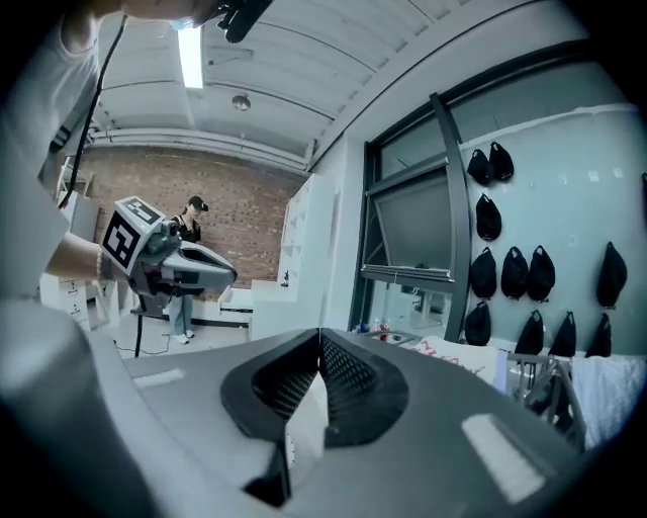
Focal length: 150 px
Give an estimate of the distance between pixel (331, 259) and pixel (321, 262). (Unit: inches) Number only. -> 4.6
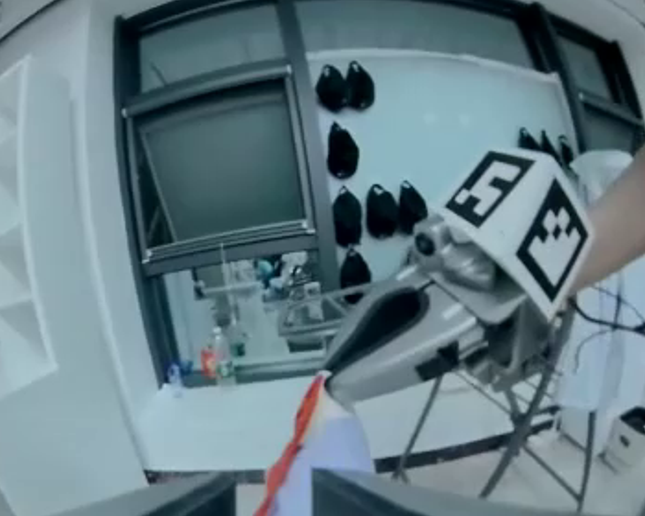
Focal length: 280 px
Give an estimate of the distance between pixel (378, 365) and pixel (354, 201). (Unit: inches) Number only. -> 46.5
